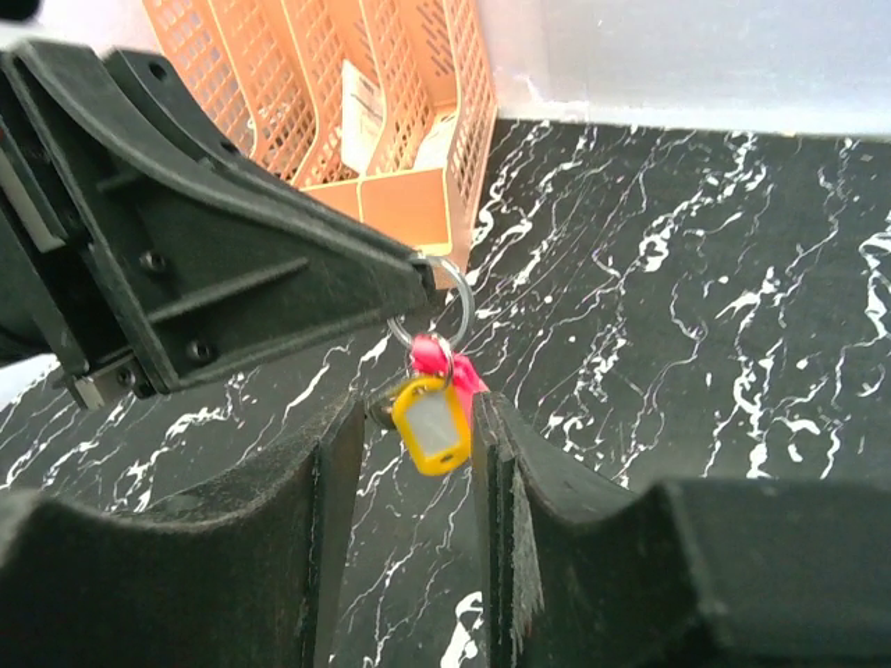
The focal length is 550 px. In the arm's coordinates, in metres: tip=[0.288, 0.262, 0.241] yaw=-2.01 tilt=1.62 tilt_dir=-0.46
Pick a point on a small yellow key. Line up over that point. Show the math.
Small yellow key: at (428, 414)
Going straight down, the gripper lands at: (446, 449)
Gap right in the image ≈ -0.003 m
Gap up in the image ≈ 0.009 m
Image right, in the arm's axes = (cos(yaw), sin(yaw)) = (cos(-2.01), sin(-2.01)) = (-0.425, -0.905)
Image up, in the arm's axes = (-sin(yaw), cos(yaw)) = (0.905, -0.425)
Move = gap right × image right + gap up × image up = -0.003 × (-0.425, -0.905) + 0.009 × (0.905, -0.425) = (0.009, -0.001) m
Target = tip + move = (0.288, 0.262) + (0.009, -0.001) = (0.297, 0.261) m
Distance to move = √(0.009² + (-0.001)²) = 0.009 m
Lined up before moving (within 0.02 m)? 0.009 < 0.02, so yes
